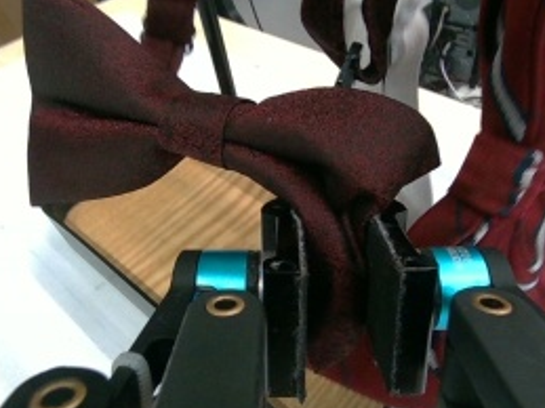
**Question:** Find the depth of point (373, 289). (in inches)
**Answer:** Roughly 3.5 inches.

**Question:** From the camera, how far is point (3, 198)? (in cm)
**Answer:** Roughly 28.4 centimetres.

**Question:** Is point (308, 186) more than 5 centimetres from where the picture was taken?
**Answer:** Yep.

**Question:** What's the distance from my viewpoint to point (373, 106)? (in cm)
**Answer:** Roughly 10.7 centimetres.

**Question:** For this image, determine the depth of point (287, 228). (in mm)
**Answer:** Roughly 96 millimetres.

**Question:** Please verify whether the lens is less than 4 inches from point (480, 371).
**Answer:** Yep.

